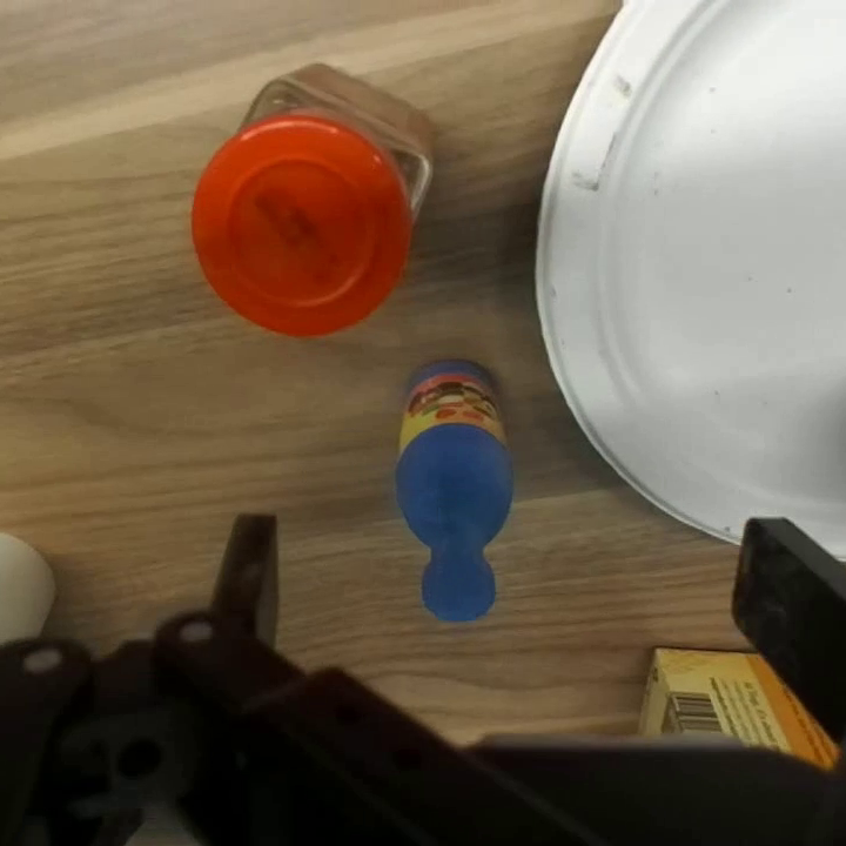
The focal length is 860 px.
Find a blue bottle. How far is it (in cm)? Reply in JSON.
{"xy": [451, 460], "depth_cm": 22.8}
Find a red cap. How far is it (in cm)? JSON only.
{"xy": [300, 197], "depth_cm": 16.5}
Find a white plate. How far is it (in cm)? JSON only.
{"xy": [821, 189], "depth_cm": 25.6}
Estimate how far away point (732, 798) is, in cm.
8.8
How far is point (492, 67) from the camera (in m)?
0.251
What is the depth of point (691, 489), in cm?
28.4
